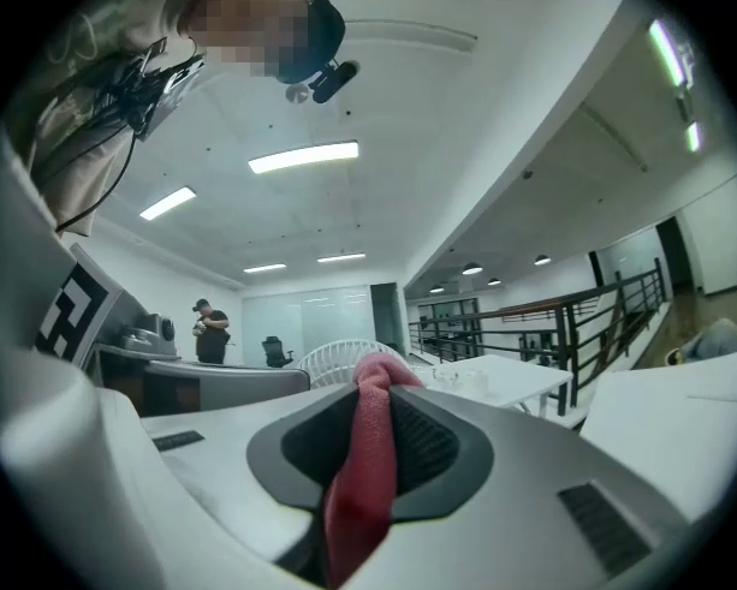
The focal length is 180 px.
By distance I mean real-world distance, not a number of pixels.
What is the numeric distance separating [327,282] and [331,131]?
4.086 m

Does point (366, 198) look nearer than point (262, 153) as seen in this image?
No

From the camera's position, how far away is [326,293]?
546.1 centimetres

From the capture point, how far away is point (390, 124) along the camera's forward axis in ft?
6.341

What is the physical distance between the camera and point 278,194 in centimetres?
304.3

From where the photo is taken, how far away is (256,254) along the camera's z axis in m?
5.248

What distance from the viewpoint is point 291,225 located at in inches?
165.09

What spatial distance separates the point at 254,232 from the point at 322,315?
3.012 meters

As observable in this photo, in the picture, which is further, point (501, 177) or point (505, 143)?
point (501, 177)

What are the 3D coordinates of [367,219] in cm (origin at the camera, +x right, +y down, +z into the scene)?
(-3.8, -196.9, 446.5)

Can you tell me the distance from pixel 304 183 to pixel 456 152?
101.74 inches

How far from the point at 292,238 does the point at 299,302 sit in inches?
76.03

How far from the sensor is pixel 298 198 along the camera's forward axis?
10.887ft

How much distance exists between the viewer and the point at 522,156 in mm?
971

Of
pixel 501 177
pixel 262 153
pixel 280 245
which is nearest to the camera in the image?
pixel 501 177

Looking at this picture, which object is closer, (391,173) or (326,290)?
(391,173)

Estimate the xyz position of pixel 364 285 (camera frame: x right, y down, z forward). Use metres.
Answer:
(-0.112, -0.294, 5.494)

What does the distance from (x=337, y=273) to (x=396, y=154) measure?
3758 mm

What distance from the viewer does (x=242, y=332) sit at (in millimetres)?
5193

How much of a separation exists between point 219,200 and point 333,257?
11.062 ft

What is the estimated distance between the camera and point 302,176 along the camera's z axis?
8.972 feet

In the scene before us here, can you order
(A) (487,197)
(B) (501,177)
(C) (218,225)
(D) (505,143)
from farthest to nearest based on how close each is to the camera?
(C) (218,225)
(A) (487,197)
(B) (501,177)
(D) (505,143)

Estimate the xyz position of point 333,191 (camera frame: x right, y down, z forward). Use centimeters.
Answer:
(-71.0, -207.1, 328.8)
